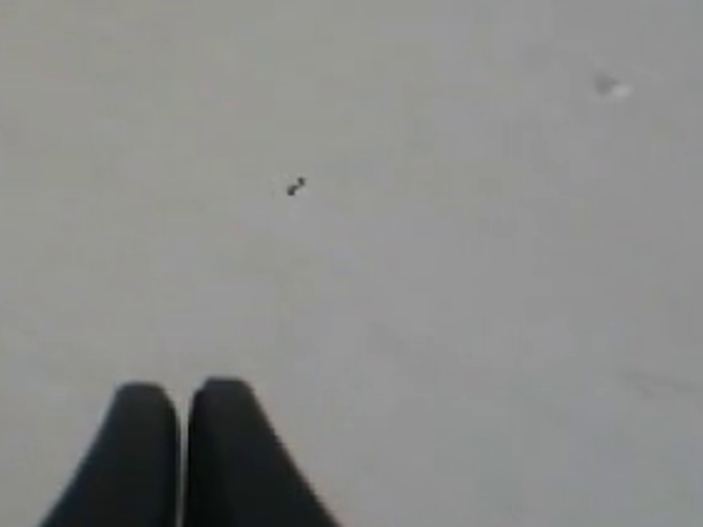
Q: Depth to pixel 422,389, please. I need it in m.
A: 0.24 metres.
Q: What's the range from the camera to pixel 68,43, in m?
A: 0.25 metres.
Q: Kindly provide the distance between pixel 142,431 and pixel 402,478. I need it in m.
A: 0.14 metres.
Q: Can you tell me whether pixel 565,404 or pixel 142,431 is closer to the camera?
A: Pixel 142,431.
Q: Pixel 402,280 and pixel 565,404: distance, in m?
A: 0.04 metres.
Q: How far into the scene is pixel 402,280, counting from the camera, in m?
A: 0.25 metres.
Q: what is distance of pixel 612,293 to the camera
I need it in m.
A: 0.26 metres.
